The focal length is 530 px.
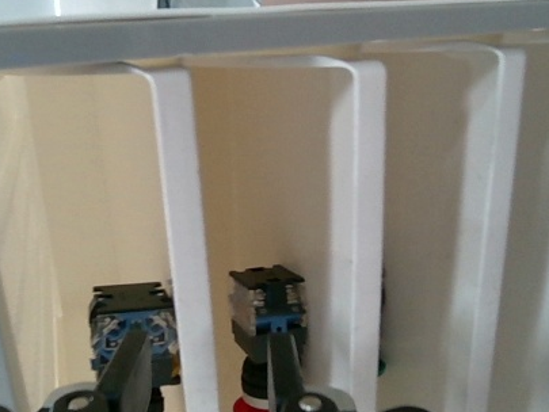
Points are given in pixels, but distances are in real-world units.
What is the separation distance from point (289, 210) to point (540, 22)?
131 millimetres

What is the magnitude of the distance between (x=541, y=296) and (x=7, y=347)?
0.27 metres

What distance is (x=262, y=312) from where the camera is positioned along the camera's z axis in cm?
26.7

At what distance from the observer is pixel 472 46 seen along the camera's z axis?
21.1 centimetres

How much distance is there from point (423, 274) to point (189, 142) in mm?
171

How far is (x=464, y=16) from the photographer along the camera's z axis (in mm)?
186

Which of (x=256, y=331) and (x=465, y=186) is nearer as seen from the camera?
(x=465, y=186)

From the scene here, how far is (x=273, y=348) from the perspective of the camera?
149 mm

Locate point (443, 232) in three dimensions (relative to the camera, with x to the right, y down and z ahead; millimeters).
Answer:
(83, 13, 265)

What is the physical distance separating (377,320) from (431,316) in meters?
0.08

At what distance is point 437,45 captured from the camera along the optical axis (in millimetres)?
207

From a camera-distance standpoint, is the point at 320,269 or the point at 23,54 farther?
the point at 320,269

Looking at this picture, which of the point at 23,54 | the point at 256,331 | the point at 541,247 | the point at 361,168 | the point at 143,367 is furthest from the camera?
the point at 541,247

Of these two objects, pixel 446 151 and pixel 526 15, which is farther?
pixel 446 151

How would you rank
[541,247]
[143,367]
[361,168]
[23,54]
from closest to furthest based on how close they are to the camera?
1. [23,54]
2. [143,367]
3. [361,168]
4. [541,247]

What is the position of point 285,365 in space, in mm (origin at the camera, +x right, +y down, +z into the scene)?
(3, 42, 140)

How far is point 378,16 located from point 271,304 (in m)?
0.15

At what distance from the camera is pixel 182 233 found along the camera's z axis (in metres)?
0.18

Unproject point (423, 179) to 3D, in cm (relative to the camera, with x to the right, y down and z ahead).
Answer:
(7.6, -1.4, 27.4)

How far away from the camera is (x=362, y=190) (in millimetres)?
193

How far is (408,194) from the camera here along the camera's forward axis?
290 mm

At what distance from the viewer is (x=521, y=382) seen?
325 millimetres

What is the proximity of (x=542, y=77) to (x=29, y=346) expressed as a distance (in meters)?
0.27
